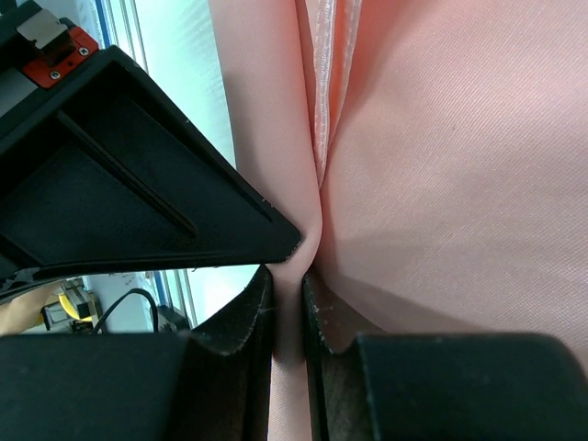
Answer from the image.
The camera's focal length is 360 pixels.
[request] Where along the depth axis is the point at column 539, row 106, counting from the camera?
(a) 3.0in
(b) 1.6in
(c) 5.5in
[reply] (a) 3.0in
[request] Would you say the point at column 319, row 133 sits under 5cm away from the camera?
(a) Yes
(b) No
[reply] (b) No
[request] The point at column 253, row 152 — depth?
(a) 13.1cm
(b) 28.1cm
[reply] (a) 13.1cm
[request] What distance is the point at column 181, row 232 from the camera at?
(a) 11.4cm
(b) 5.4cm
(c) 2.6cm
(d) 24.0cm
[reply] (a) 11.4cm
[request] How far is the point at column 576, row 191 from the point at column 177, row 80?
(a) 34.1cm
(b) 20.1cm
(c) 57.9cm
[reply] (b) 20.1cm
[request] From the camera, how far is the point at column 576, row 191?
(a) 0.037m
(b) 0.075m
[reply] (b) 0.075m
